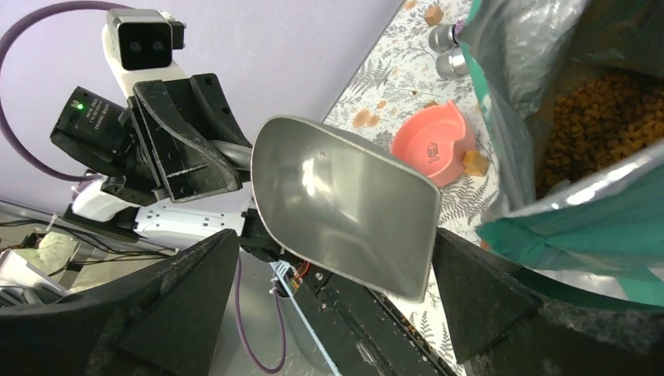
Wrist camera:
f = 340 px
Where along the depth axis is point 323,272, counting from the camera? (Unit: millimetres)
619
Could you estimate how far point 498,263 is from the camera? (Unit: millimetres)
101
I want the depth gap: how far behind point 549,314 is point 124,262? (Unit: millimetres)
755
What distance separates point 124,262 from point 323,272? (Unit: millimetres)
536
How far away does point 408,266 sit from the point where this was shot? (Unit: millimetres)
148
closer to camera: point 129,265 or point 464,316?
point 464,316
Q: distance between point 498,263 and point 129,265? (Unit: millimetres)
938
